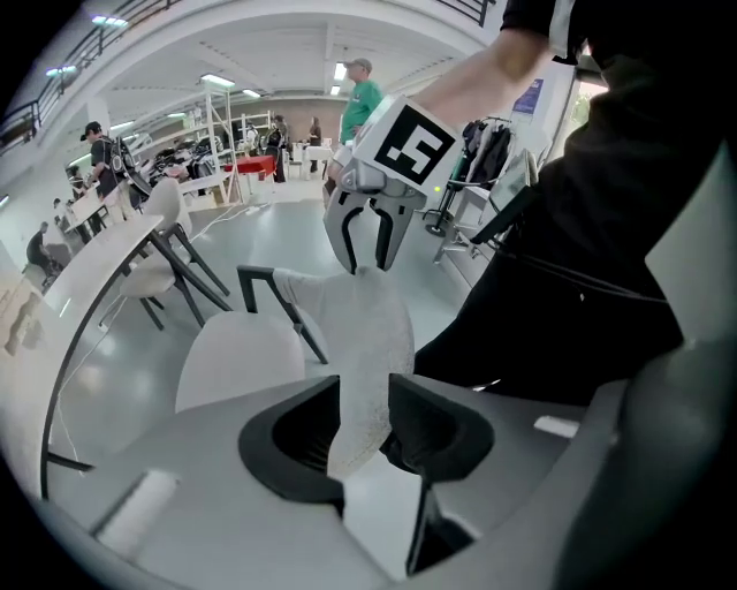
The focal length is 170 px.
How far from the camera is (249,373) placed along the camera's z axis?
0.464m

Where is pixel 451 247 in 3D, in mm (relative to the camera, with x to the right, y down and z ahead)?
(952, -467, 1699)

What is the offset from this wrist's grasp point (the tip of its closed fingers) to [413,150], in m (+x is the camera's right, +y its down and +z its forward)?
(0.037, -0.177, 0.015)

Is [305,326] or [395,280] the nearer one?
[305,326]

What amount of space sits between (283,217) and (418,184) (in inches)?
90.81

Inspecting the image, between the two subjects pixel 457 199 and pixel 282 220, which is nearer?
pixel 282 220

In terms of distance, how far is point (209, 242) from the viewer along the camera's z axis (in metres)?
1.538

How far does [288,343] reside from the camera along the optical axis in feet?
1.827

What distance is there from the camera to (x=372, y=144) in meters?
0.121

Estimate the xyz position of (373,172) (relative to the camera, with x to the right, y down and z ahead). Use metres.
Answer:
(0.010, -0.110, 0.142)

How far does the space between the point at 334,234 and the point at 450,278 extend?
5.698 feet

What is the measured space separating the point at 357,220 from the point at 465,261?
1435mm

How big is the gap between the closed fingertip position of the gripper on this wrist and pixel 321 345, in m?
1.044

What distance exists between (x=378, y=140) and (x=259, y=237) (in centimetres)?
197.4

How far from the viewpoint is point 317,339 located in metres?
1.096

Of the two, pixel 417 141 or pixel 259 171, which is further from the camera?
pixel 259 171

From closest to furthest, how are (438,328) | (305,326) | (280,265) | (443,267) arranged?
(305,326), (438,328), (280,265), (443,267)

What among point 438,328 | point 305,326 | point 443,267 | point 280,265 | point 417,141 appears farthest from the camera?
point 443,267

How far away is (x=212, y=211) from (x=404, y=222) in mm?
3184

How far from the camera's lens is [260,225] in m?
1.844

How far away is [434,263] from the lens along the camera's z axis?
70.36 inches

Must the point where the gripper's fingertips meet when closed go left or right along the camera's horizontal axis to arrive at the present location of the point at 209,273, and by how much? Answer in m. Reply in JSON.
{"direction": "left", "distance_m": 0.968}

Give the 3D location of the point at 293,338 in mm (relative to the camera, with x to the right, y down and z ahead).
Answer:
(-248, 169, 580)

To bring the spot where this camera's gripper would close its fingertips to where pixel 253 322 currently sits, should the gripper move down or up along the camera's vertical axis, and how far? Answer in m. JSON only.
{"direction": "down", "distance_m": 0.063}

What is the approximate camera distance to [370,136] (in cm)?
11.5

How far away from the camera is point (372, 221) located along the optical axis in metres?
2.252

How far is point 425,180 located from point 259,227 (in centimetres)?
219.0
